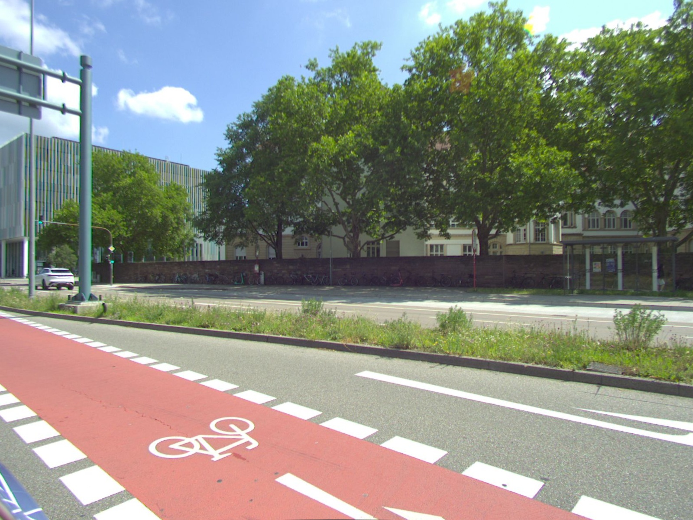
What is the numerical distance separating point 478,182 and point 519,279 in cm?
767

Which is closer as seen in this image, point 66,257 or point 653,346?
point 653,346

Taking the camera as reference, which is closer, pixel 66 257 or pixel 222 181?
pixel 222 181

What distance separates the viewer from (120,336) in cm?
899

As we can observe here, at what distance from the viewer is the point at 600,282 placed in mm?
27355

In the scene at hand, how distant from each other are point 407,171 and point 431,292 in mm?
7070

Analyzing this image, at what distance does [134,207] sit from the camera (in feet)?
163

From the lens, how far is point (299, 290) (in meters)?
30.9

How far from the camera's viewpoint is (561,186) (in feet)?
73.0

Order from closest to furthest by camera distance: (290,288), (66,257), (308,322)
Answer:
1. (308,322)
2. (290,288)
3. (66,257)

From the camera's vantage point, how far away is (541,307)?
704 inches

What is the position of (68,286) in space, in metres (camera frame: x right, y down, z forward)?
(-20.99, 1.93, 32.38)

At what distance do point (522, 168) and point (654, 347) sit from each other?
17.8 meters

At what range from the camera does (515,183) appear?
84.7ft

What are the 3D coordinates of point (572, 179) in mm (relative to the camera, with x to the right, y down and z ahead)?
(11623, -4033, 22404)

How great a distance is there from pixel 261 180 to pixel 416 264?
1265 centimetres

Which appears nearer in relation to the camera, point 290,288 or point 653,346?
point 653,346

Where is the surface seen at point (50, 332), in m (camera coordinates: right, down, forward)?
(-6.74, 1.59, 9.74)

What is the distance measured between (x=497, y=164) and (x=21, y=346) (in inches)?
1129

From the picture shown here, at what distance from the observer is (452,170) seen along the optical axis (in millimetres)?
33033

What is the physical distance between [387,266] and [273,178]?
34.9 feet

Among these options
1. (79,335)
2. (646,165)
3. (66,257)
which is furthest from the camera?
(66,257)

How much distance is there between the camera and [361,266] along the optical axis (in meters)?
33.8
